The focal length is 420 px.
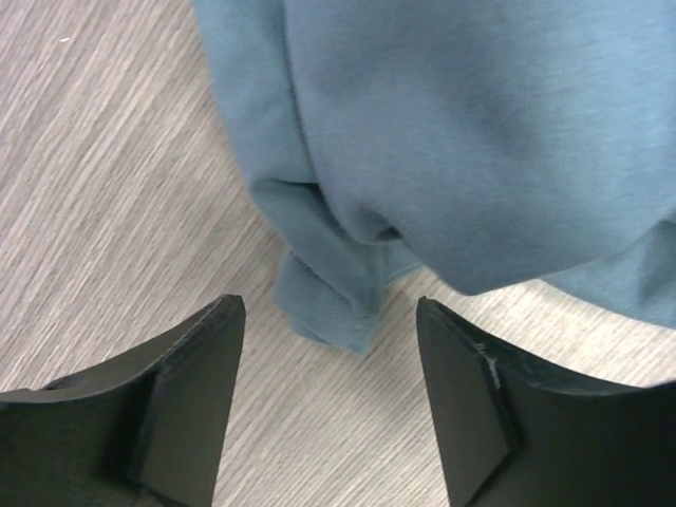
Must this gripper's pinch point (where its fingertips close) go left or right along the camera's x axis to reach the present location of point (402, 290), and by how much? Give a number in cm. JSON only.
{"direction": "right", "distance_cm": 2.9}

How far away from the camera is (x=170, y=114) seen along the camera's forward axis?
0.165 meters

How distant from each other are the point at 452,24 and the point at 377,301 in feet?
0.337

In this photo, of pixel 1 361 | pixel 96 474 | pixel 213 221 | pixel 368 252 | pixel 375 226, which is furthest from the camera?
pixel 1 361

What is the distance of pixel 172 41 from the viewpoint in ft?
0.525

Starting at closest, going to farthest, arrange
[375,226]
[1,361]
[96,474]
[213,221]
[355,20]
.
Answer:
[96,474] → [355,20] → [375,226] → [213,221] → [1,361]

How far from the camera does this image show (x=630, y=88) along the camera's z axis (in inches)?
2.39

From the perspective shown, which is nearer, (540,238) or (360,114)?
(540,238)

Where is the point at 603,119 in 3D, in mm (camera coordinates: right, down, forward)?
(40, -21, 62)

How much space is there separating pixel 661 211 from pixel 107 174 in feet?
0.605

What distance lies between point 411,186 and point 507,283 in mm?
28

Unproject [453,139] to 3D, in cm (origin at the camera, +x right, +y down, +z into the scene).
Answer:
(2.1, -2.2, 7.7)

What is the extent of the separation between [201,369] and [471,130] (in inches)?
3.20

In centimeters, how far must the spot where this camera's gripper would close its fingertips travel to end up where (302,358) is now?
3.6

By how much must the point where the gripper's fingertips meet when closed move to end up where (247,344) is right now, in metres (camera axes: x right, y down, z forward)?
(-0.035, 0.019, 0.026)

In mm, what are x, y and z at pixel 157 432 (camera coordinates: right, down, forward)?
(-34, 33, 77)

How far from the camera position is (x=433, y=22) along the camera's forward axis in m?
0.072

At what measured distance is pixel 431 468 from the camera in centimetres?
17.4

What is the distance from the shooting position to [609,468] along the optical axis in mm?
51

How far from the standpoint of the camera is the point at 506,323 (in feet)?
0.530

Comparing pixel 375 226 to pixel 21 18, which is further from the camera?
pixel 21 18

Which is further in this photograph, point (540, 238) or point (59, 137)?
point (59, 137)

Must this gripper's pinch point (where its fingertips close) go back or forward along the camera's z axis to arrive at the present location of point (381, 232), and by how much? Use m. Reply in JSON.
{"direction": "back", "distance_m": 0.029}

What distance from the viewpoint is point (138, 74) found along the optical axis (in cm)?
16.4

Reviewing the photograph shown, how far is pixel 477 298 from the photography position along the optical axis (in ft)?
0.529

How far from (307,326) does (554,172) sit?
4.50 inches

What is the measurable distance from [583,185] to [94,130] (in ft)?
0.586
